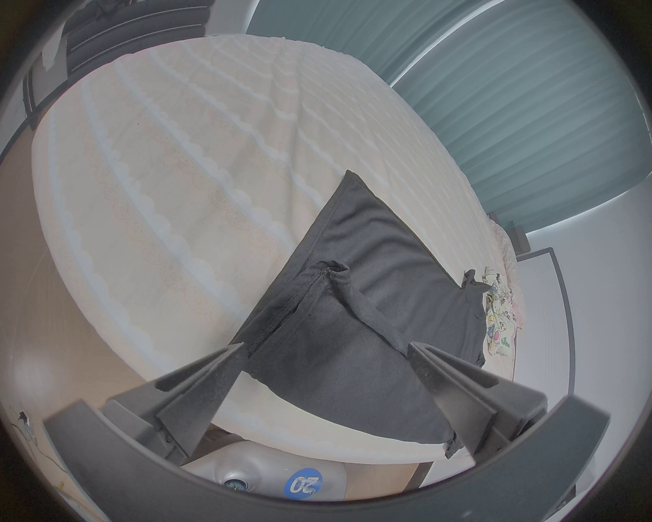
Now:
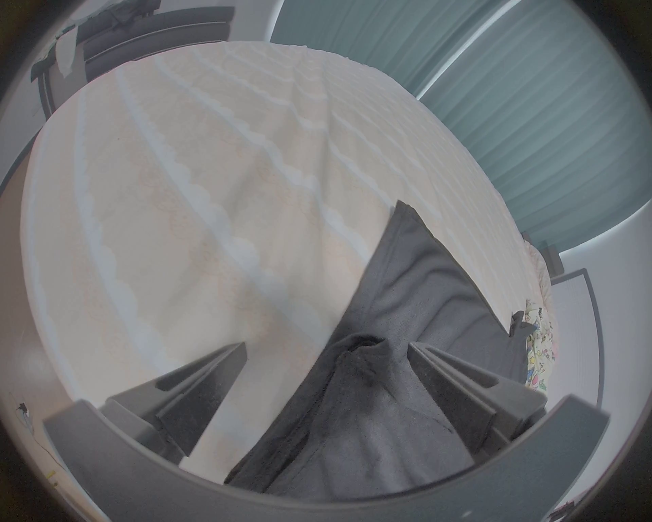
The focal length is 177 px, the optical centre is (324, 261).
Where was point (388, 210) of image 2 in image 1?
[340, 177]
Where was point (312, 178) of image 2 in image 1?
[284, 154]
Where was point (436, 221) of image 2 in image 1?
[383, 187]
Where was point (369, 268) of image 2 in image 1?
[323, 212]
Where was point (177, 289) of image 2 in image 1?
[201, 217]
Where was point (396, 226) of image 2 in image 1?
[344, 187]
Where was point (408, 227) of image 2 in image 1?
[352, 187]
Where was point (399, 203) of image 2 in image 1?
[348, 172]
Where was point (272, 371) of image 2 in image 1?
[260, 265]
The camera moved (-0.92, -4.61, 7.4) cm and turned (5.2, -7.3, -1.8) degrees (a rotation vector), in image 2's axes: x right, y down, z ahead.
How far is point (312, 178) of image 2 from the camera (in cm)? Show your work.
In image 1: (284, 154)
Lens distortion: too large to triangulate
Estimated depth ≈ 14.5 cm
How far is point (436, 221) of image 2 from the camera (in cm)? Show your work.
In image 1: (383, 187)
Lens distortion: too large to triangulate
Estimated depth ≈ 22.3 cm
